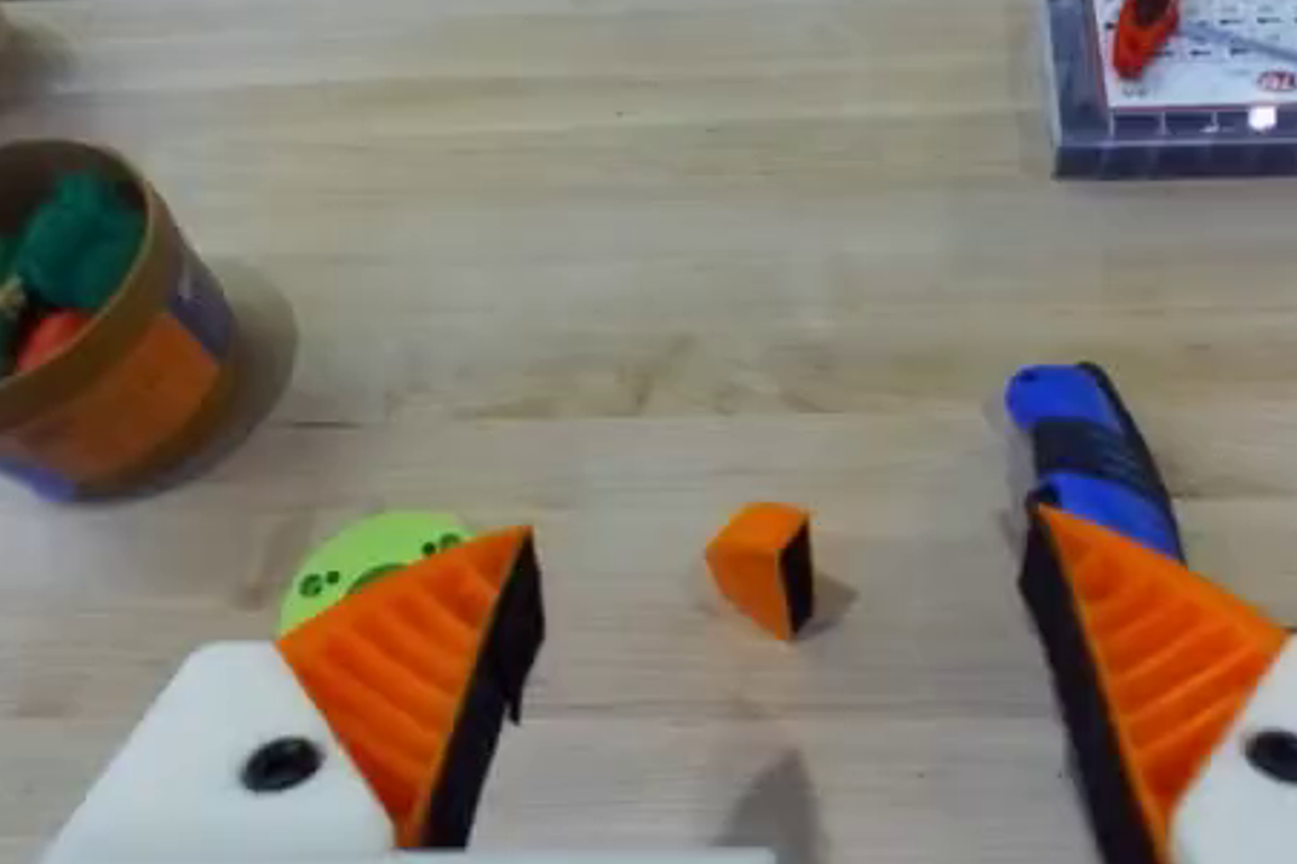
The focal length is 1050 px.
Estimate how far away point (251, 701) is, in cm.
12.8
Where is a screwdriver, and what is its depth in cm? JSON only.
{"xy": [1086, 446], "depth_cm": 41.4}
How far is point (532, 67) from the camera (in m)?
0.59
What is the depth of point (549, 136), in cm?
56.7
